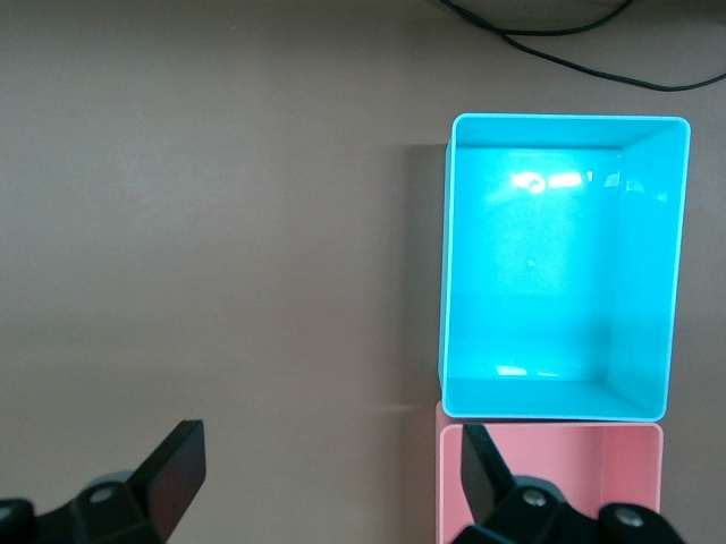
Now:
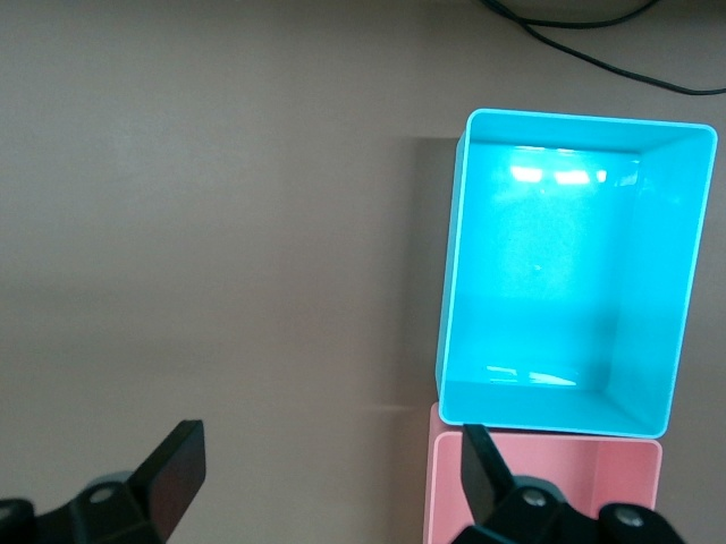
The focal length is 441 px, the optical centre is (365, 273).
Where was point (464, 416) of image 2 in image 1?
[468, 409]
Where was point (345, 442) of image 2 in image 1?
[354, 444]
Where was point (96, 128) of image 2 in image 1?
[105, 153]
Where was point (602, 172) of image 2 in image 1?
[588, 169]
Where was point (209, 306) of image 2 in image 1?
[217, 316]
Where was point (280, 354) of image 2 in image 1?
[287, 359]
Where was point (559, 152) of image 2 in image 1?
[544, 152]
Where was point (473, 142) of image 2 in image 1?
[460, 146]
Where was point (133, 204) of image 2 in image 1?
[141, 222]
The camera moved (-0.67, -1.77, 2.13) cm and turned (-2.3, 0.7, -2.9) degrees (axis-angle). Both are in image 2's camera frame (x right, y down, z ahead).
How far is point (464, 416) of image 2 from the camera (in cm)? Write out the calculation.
Match in image 1: (468, 409)
Lens distortion: small
Corrected for the turn = (468, 409) rotated by (2.3, -0.7, 2.9) degrees = (455, 394)
Parallax in y = 394 - 416 = -22 px
Pixels from centre = 394 - 273 = 121 px
Depth = (focal length * move down - pixels from centre * move ahead) / parallax = (441 * (-1.77) - 121 * 2.13) / (-22) = (-780.57 - 257.73) / (-22) = -1038.3 / (-22) = 47.2 cm
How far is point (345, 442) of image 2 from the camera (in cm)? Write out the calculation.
Match in image 1: (354, 444)
Lens distortion: small
Corrected for the turn = (354, 444) rotated by (2.3, -0.7, 2.9) degrees = (341, 423)
Parallax in y = 423 - 442 = -19 px
Pixels from centre = 423 - 273 = 150 px
Depth = (focal length * move down - pixels from centre * move ahead) / parallax = (441 * (-1.77) - 150 * 2.13) / (-19) = (-780.57 - 319.5) / (-19) = -1100.07 / (-19) = 57.9 cm
